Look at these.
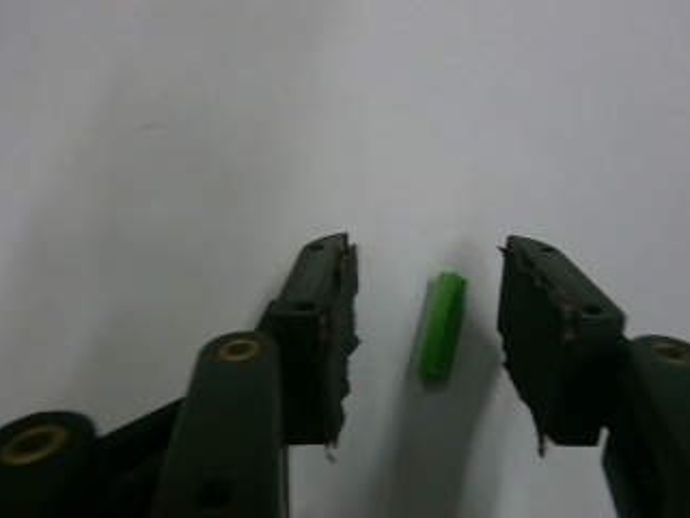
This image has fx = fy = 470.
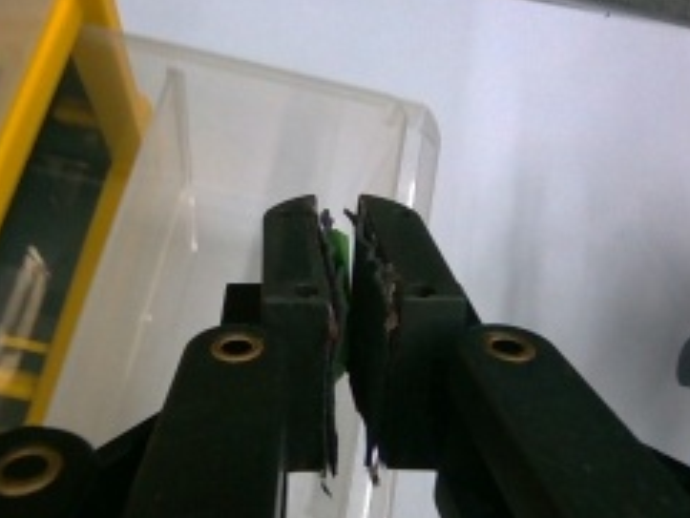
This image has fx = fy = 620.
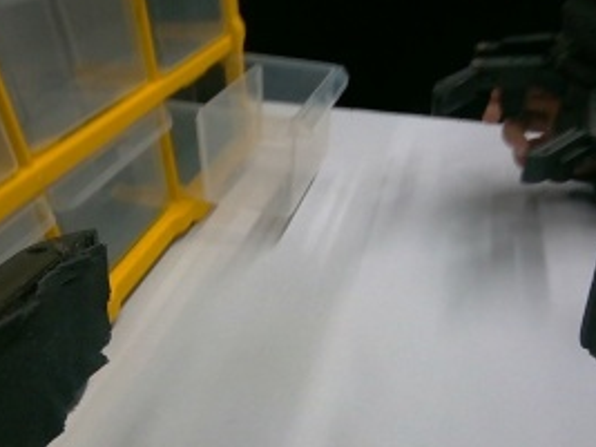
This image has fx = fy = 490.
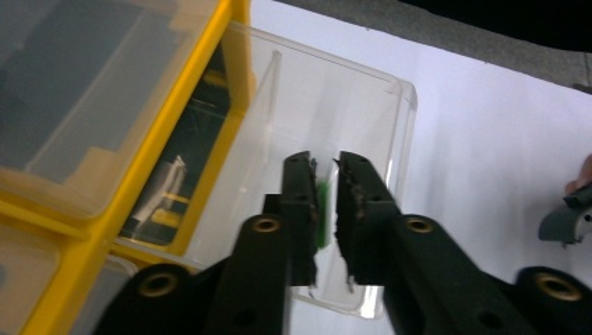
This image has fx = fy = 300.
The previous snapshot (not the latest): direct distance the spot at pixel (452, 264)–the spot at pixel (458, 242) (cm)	2.9
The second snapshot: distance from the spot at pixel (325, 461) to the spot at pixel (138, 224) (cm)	11.8
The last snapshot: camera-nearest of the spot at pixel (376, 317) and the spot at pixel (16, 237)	spot at pixel (16, 237)
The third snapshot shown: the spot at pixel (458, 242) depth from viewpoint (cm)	37.9
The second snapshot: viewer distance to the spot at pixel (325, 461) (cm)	8.2
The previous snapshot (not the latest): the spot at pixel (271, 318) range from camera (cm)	31.5
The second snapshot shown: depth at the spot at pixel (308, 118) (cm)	19.0
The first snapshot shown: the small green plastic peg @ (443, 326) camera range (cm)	10.7
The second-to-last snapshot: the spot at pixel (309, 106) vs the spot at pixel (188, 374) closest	spot at pixel (188, 374)
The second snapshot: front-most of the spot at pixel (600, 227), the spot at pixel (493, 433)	spot at pixel (493, 433)
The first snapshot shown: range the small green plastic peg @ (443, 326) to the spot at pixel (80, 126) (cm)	10.2
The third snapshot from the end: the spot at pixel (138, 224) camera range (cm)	17.8
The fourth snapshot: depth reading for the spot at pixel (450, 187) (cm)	25.2
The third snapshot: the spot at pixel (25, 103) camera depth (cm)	23.2
